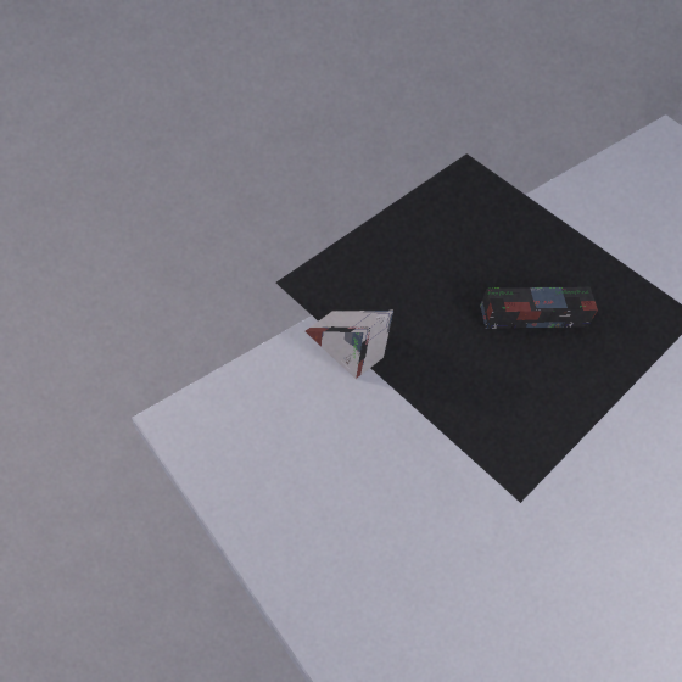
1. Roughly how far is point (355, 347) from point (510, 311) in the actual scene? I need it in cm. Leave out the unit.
23
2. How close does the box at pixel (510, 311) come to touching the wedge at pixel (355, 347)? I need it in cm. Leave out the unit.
15
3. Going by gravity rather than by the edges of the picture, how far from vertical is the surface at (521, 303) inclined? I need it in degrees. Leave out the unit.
89
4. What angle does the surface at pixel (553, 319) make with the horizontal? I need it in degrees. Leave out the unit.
90
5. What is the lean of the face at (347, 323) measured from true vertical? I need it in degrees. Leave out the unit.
43
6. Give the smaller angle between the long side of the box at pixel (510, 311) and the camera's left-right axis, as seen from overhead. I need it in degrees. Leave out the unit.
4
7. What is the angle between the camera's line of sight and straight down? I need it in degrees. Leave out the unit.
35
